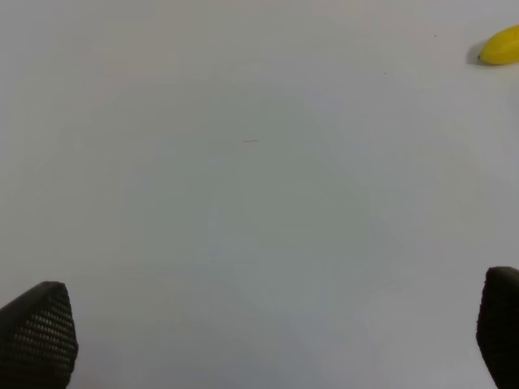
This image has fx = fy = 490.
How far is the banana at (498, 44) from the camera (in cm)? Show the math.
Actual size ≈ 3.1 cm
Edges: (498, 32), (498, 64)
Apparent size = 64 - 32 = 32 px
Depth = focal length × actual size / apparent size = 490 × 3.1 / 32 = 47.5 cm
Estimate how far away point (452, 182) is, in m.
0.441
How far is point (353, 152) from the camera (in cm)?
45.7
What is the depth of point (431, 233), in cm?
41.2
